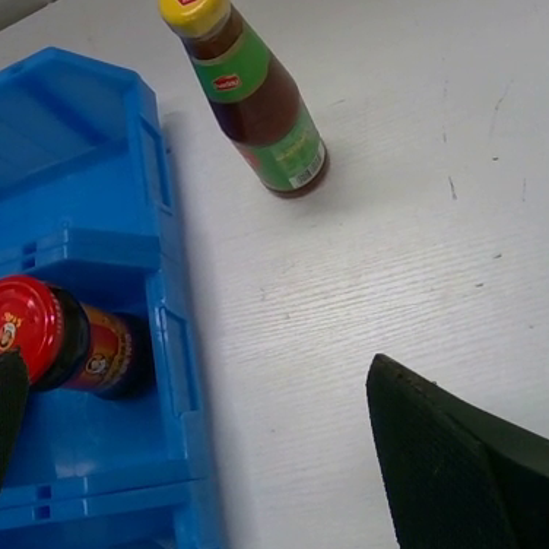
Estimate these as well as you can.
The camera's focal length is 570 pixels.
Measured along the approach axis, the fingertips are short of the slim bottle at pixel [253, 94] by 8.1 in.
In the left-right direction, the slim bottle at pixel [253, 94] is displaced from the claw by 0.9 in to the right.
Counting only the direction the gripper points, the red-lid jar at pixel [78, 346] is ahead of the jaw tips by 4.3 in.
I need to move sideways to line up with the red-lid jar at pixel [78, 346], and the move is 3.0 in to the left.
